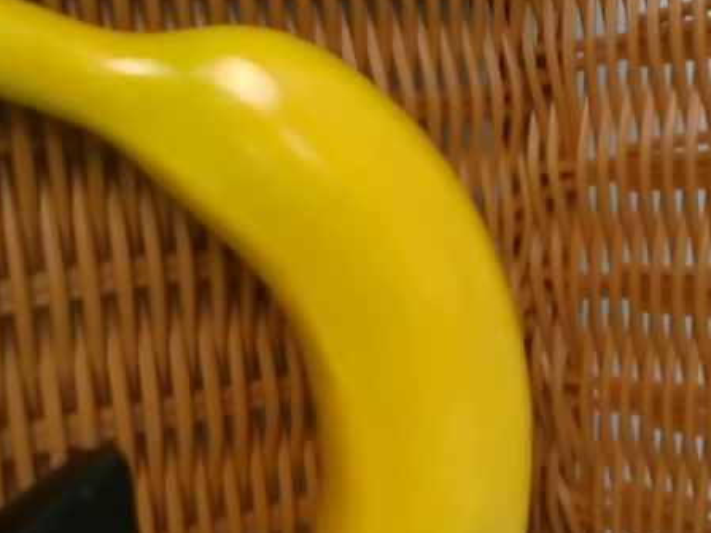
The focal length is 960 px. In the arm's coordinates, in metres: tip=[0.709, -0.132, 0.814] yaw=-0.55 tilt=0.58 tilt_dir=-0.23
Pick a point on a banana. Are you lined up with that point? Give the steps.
Banana: pixel (384, 309)
Going straight down, the gripper lands at: (405, 376)
Error right in the image ≈ -0.003 m
Error up in the image ≈ 0.010 m
Image right, in the arm's axes = (cos(yaw), sin(yaw)) = (cos(-0.55), sin(-0.55)) = (0.853, -0.523)
Image up, in the arm's axes = (-sin(yaw), cos(yaw)) = (0.523, 0.853)
Move = error right * image right + error up * image up = -0.003 * (0.853, -0.523) + 0.010 * (0.523, 0.853) = (0.003, 0.010) m
Target = tip + move = (0.709, -0.132) + (0.003, 0.010) = (0.712, -0.122) m
Length of the move = sqrt(0.003^2 + 0.010^2) = 0.010 m
Lined up (within 0.02 m)? 0.010 < 0.02, so yes
